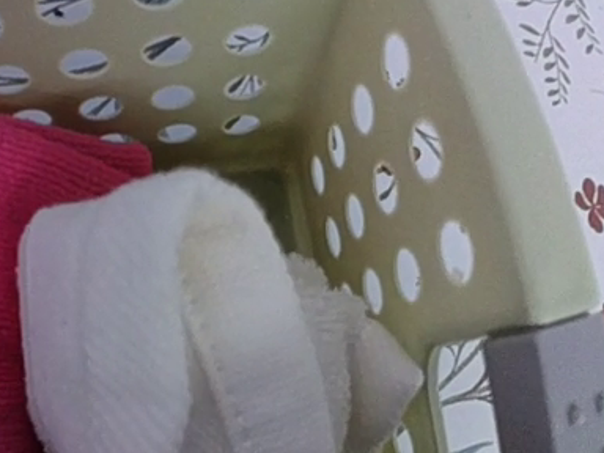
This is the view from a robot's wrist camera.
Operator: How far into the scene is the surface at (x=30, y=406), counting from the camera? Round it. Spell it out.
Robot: seven centimetres
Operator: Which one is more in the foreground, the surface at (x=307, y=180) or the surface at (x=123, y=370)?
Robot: the surface at (x=123, y=370)
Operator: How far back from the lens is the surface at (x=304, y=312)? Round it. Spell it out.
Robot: seven centimetres
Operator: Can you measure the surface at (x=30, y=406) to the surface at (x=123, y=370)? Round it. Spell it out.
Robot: two centimetres
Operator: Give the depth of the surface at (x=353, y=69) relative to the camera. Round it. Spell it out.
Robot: nine centimetres
